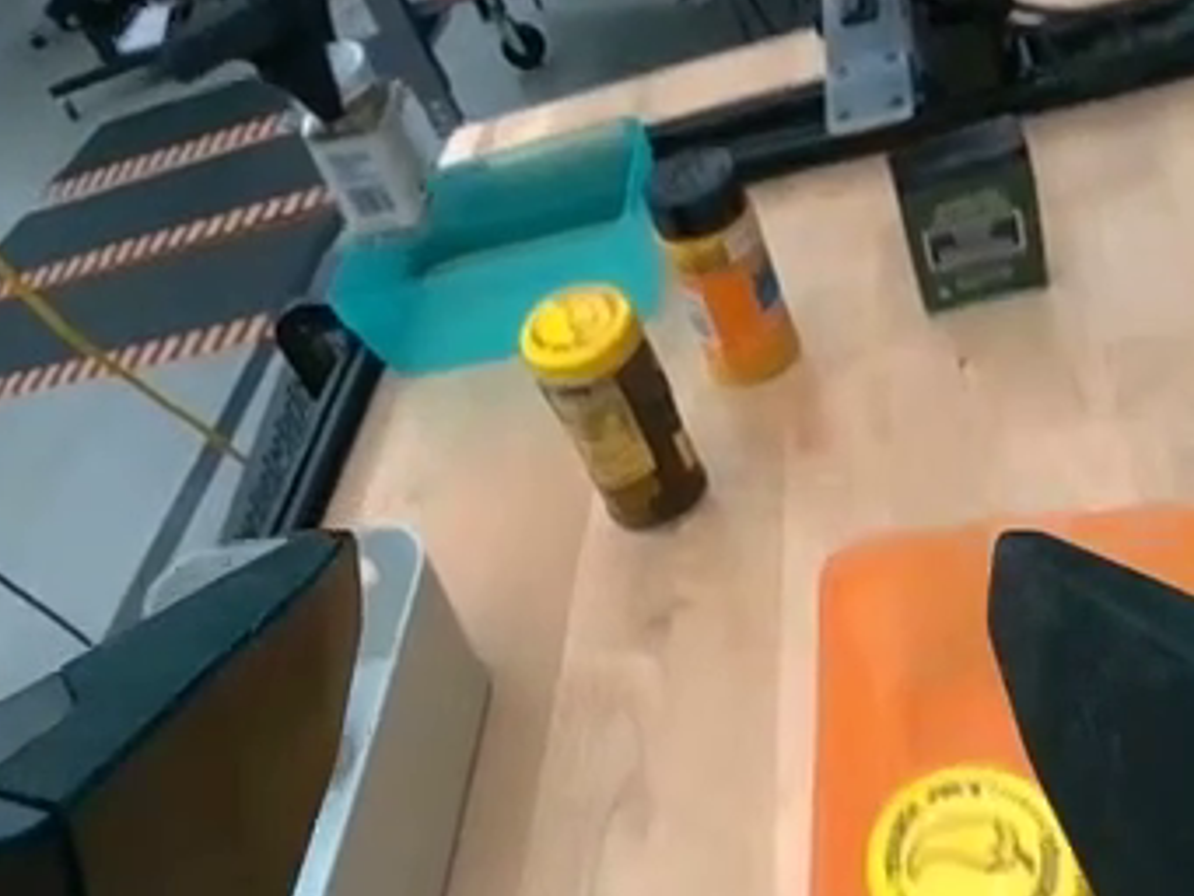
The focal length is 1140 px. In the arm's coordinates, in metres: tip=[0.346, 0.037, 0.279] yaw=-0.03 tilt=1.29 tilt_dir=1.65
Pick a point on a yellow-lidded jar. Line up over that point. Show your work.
Yellow-lidded jar: pixel (586, 351)
Spot straight below the gripper: below the image
Gap right in the image ~ -0.072 m
Gap up in the image ~ 0.295 m
Image right, in the arm's axes = (cos(yaw), sin(yaw)) = (cos(-0.03), sin(-0.03)) = (1.000, -0.030)
Image up, in the arm's axes = (-sin(yaw), cos(yaw)) = (0.030, 1.000)
Move = gap right * image right + gap up * image up = -0.072 * (1.000, -0.030) + 0.295 * (0.030, 1.000) = (-0.063, 0.297) m
New position = tip + move = (0.346, 0.037) + (-0.063, 0.297) = (0.283, 0.334) m
Distance to move = sqrt((-0.063)**2 + 0.297**2) = 0.304 m
Lined up to begin with (within 0.02 m)? 0.304 >= 0.02, so no
